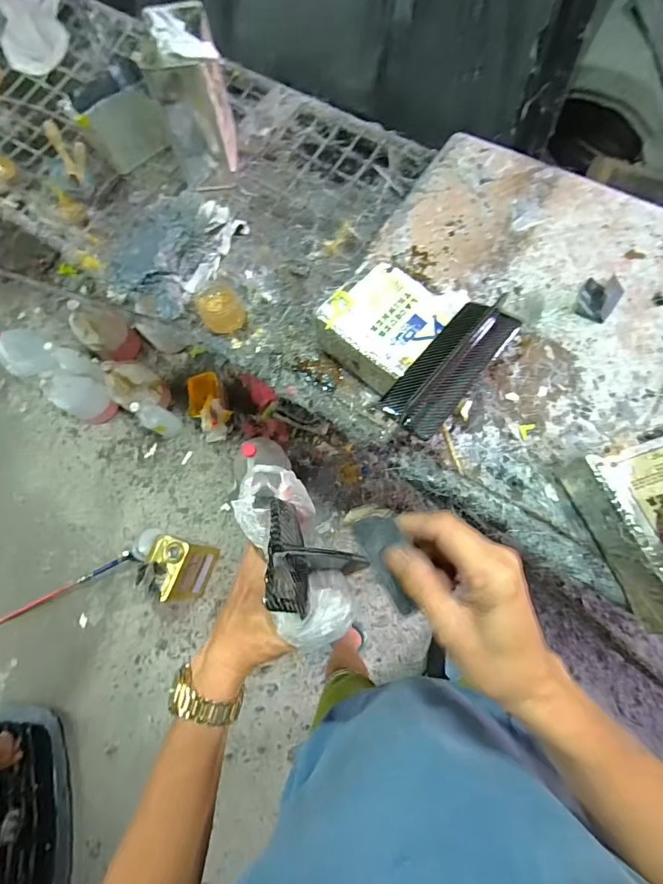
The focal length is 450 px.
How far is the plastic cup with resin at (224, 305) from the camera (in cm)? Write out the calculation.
Edges: (208, 287), (235, 334)
Physical size ≈ 10.2 cm
Size in pixels = √((235 - 208)² + (334 - 287)²) = 54 px
Distance from the camera = focal length · physical size / size in pixels = 450 · 10.2 / 54 = 85.0 cm
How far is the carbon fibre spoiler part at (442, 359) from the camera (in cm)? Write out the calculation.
Edges: (505, 295), (393, 419)
Physical size ≈ 25.0 cm
Size in pixels = √((505 - 393)² + (419 - 295)²) = 167 px
Distance from the camera = focal length · physical size / size in pixels = 450 · 25.0 / 167 = 67.4 cm
